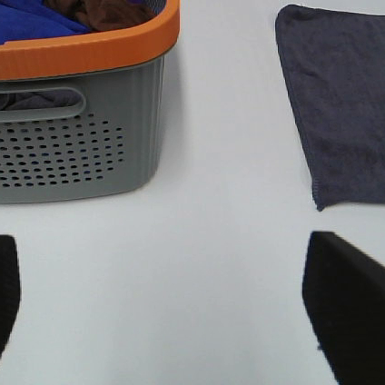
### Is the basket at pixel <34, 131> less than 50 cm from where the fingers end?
Yes.

